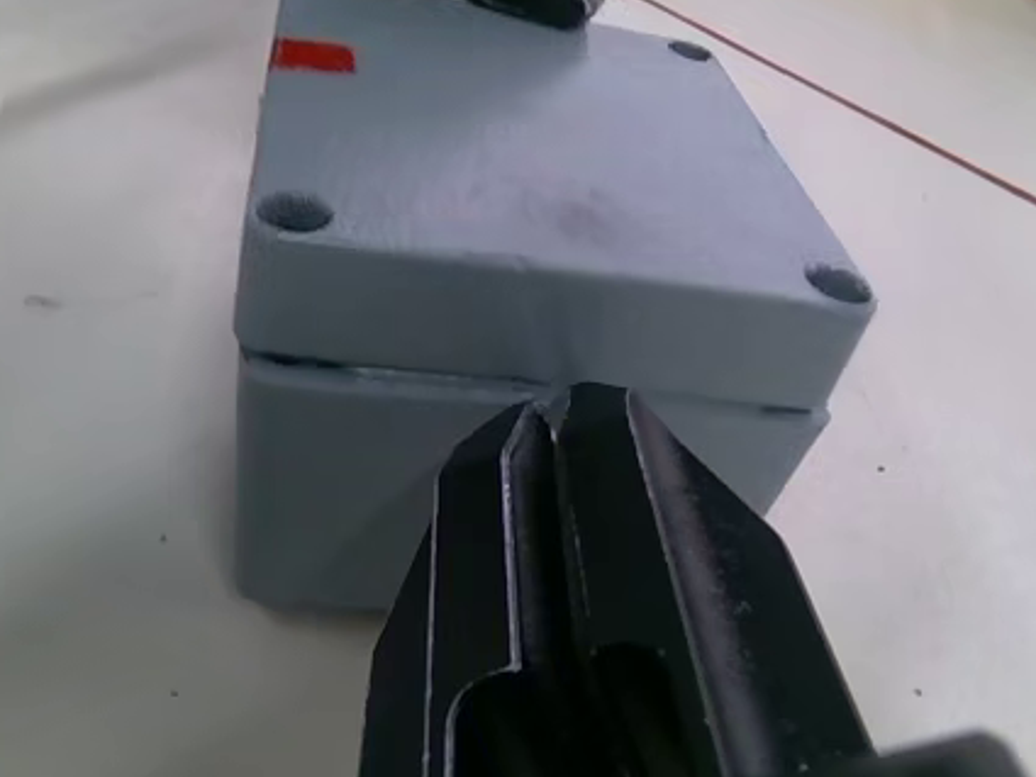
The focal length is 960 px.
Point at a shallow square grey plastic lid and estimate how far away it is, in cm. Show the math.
Position in the image: (498, 198)
Opposite edges: (257, 159), (842, 248)
Size in the image = √((842 - 257)² + (248 - 159)²) = 592 px
Actual size ≈ 6.6 cm
Depth = focal length · actual size / size in the image = 960 · 6.6 / 592 = 10.7 cm
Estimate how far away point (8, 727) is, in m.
0.097
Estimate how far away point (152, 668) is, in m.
0.107
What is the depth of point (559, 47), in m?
0.143
